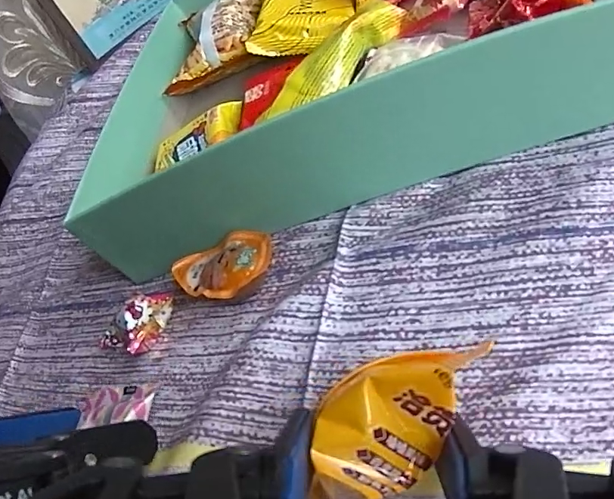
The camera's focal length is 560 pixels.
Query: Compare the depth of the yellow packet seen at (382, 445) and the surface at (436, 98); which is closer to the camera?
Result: yellow packet seen at (382, 445)
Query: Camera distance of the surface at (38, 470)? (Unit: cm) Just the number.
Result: 14.3
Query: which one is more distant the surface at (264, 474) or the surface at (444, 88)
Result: surface at (444, 88)
